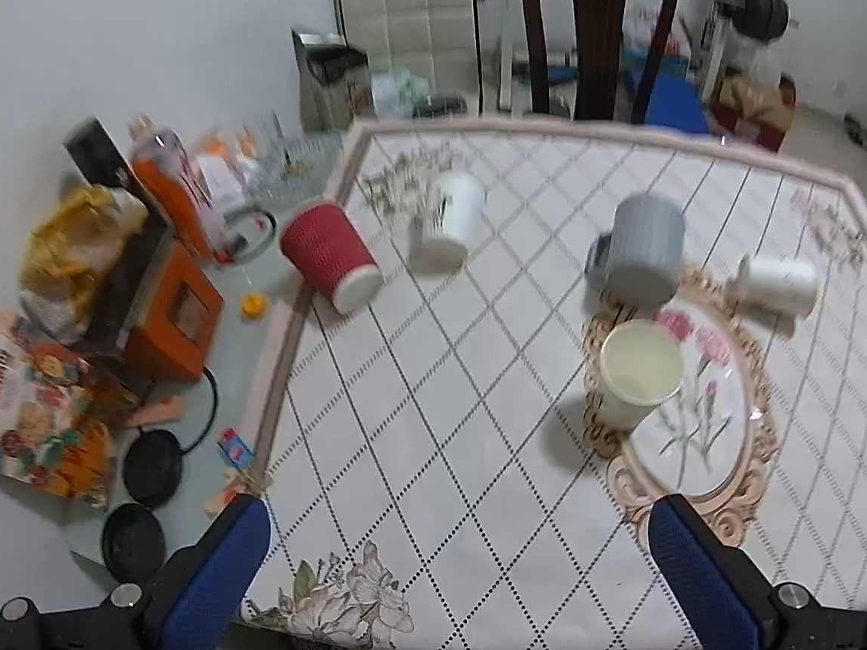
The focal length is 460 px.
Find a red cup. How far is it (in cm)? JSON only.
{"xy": [332, 253], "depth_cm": 44.8}
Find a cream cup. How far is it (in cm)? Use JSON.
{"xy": [638, 370], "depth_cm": 36.0}
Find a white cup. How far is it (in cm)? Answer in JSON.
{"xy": [780, 282], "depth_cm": 41.4}
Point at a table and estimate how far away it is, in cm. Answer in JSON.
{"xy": [528, 618], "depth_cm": 33.6}
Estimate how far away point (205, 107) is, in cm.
62.7
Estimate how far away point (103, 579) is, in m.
0.411
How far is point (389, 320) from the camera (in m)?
0.482
